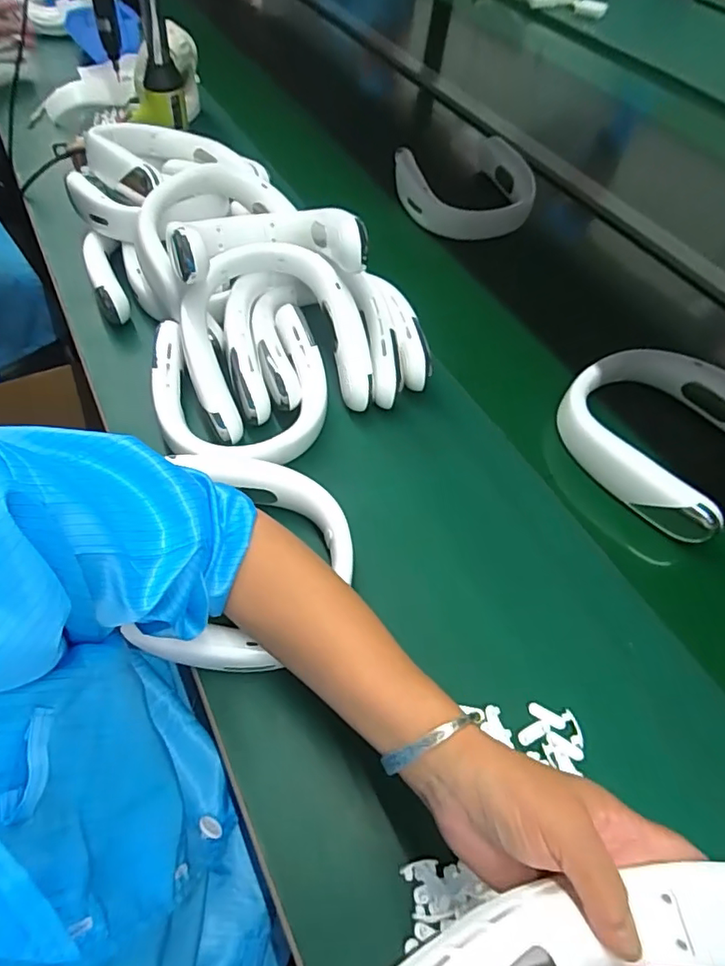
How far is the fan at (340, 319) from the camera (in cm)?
58.1
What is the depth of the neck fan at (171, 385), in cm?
58.3
